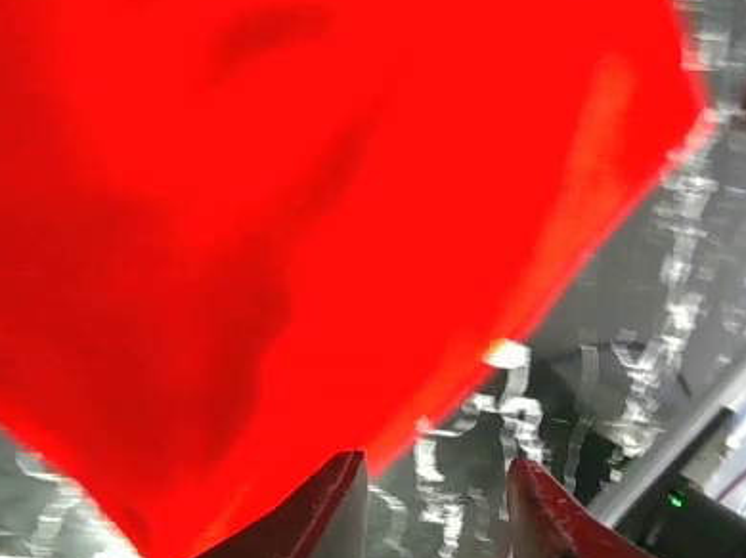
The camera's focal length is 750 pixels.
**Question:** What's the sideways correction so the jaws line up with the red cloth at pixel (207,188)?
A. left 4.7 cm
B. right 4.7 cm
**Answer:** A

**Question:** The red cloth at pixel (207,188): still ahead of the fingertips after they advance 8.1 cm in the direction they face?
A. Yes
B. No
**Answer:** B

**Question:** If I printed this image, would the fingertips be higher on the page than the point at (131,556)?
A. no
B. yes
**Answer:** B

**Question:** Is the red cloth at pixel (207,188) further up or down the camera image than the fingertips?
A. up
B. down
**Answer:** A

